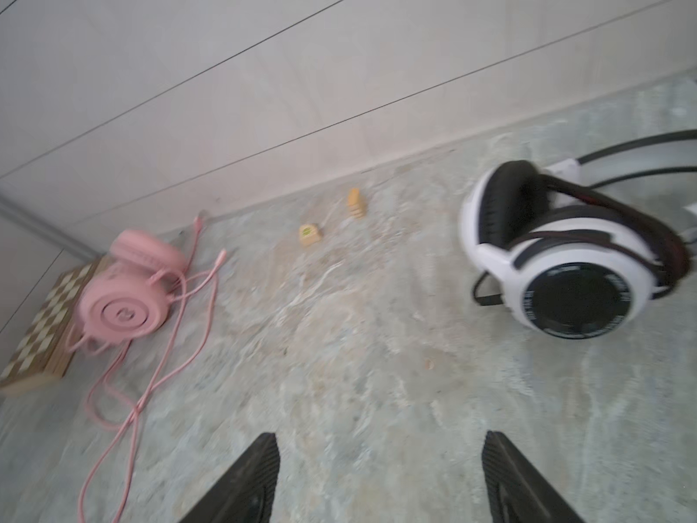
Q: Would you disagree or agree that, from the camera's view, the white headphones at pixel <583, 260> is not on the gripper's right?
A: Disagree
Q: If a spotlight crossed the photo starting at the right edge, would it light the ear cup at pixel <514, 200> before or after lighting the centre?
A: Before
Q: Of left or right, which half of the picture lacks the ear cup at pixel <514, 200>?
A: Left
Q: Sweeping right in the camera image, does the gripper travel toward or away from the white headphones at pixel <583, 260>?
A: Toward
